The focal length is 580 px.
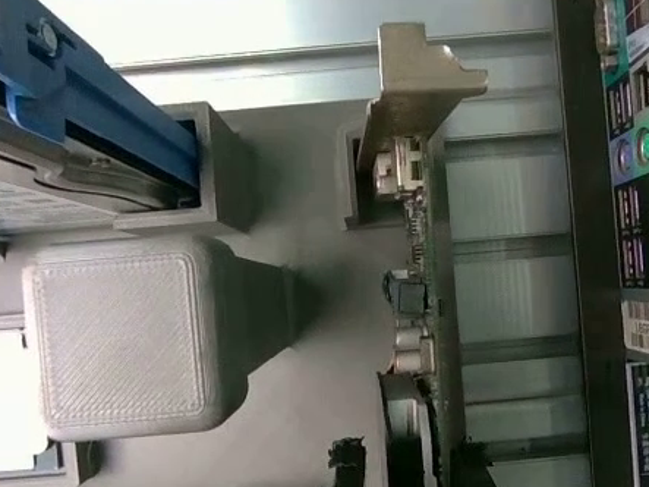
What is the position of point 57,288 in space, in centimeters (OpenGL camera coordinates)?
(-3.7, -0.6, -8.4)

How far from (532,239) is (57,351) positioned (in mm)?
181

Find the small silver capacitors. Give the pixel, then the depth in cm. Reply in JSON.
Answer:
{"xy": [409, 352], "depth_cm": 15.0}

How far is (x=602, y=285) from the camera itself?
0.20m

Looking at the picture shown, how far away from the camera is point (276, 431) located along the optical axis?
0.723 feet

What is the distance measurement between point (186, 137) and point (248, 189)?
4.5 cm

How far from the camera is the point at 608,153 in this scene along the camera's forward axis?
20.3cm

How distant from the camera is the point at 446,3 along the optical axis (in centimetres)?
22.9

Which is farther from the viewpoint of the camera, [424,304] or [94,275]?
[424,304]

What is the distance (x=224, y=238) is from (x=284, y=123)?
50 mm

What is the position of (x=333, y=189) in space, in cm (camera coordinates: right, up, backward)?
(0.4, 2.0, -22.5)

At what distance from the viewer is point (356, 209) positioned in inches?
7.27

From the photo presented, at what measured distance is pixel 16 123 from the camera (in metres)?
0.10

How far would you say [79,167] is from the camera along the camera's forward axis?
134 mm

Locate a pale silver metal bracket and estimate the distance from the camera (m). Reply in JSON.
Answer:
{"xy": [409, 79], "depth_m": 0.103}

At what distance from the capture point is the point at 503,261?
8.69 inches

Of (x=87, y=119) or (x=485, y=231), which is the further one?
(x=485, y=231)

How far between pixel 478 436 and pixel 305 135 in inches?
5.33

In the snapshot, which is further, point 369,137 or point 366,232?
point 366,232
